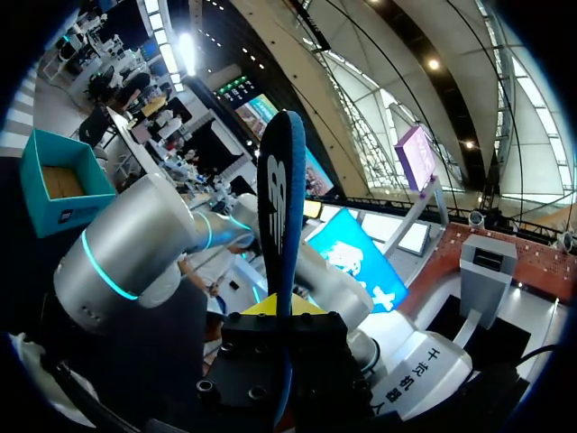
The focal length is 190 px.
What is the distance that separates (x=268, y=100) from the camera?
6253 millimetres

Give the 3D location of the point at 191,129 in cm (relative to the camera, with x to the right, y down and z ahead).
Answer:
(-348.6, -335.1, 578.0)

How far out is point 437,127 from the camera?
10.195 feet

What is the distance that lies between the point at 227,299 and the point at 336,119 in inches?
252.93

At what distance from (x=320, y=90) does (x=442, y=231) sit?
5.74m

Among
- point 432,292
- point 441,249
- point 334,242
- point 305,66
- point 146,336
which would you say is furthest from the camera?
point 305,66

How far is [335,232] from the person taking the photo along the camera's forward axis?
4.503 feet

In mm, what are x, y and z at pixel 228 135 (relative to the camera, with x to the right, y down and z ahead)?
(-2143, -3134, 6296)

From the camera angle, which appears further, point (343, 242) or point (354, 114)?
point (354, 114)

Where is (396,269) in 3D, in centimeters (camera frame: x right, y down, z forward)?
(160.1, 70.6, 240.5)

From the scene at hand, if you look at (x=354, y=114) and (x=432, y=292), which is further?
(x=354, y=114)

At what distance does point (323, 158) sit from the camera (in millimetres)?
6618

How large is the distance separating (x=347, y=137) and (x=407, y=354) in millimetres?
6848

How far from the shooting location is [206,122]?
19.374ft

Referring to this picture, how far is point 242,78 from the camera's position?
5.83m

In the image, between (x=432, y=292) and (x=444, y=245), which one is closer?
(x=432, y=292)

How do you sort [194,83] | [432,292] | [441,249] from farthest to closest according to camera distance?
[194,83] > [441,249] > [432,292]

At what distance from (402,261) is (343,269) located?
169.8cm

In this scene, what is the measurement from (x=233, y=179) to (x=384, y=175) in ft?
16.32

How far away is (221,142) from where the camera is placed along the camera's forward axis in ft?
20.44

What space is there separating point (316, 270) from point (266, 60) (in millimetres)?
7614

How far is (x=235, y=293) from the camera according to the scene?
3.47 metres

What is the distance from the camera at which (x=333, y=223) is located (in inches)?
53.98
